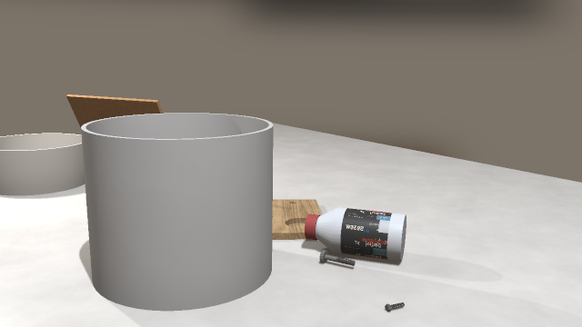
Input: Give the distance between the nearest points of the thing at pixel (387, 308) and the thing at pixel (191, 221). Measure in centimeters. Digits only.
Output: 12.5
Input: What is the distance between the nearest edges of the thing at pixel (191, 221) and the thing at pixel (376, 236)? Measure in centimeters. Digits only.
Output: 4.6
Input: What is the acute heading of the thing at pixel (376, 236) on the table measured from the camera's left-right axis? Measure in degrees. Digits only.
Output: 18
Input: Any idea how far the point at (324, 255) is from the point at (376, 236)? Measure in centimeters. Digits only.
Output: 6.2
